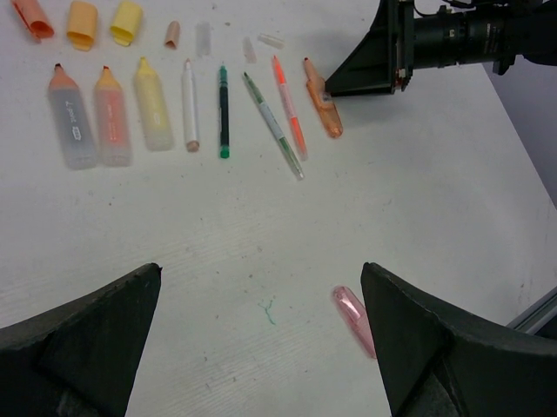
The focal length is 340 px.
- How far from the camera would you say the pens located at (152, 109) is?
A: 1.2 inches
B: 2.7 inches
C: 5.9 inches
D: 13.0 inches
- D
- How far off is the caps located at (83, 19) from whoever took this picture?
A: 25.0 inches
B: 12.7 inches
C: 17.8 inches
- B
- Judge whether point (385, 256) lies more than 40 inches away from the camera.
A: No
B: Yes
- A
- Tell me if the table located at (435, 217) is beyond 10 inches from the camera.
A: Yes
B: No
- A
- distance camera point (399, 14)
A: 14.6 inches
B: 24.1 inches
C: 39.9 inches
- A
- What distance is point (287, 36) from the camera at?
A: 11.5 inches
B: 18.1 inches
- B
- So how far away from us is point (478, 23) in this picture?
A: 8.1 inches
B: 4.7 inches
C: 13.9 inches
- C
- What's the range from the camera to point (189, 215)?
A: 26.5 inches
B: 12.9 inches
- B
